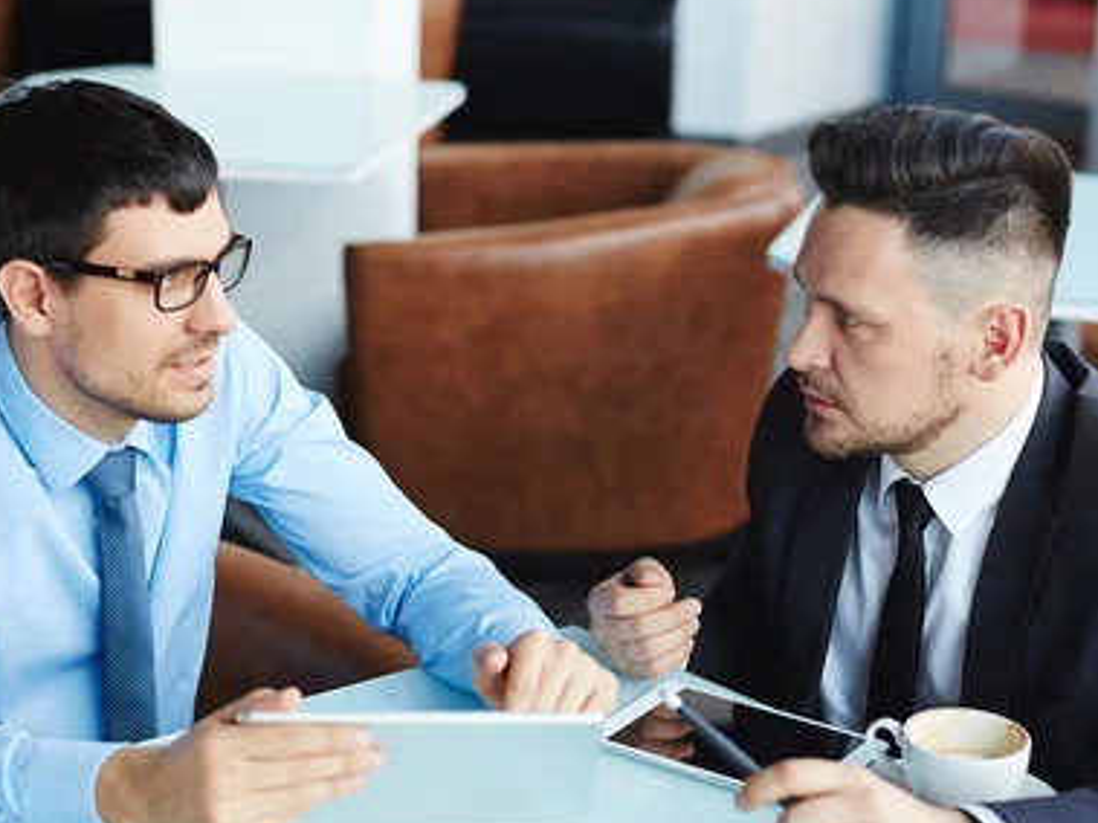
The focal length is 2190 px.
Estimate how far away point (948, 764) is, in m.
1.803
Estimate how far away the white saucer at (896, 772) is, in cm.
187.5
